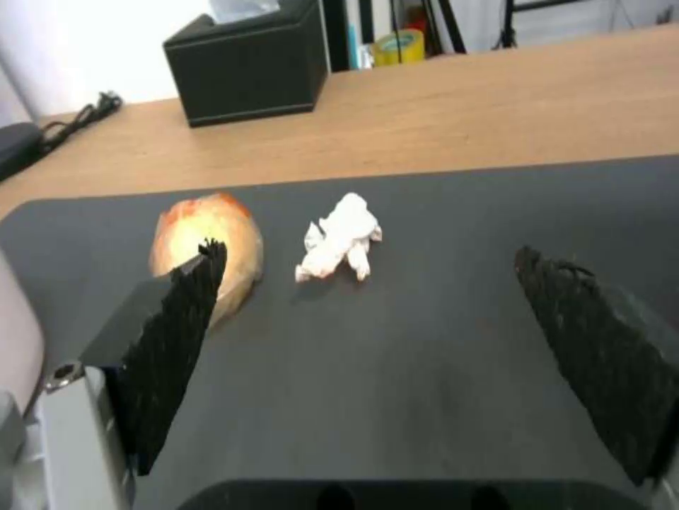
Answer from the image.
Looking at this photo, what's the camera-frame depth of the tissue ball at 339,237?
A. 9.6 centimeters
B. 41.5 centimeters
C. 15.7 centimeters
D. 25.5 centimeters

D.

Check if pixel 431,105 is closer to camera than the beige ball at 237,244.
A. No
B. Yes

A.

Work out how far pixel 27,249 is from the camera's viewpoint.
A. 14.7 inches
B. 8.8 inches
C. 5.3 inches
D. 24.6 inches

A.

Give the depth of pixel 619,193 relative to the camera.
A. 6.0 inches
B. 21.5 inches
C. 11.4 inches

C.

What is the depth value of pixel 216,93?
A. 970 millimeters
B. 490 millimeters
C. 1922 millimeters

B.

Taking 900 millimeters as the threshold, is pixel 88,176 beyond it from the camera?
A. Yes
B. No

B.

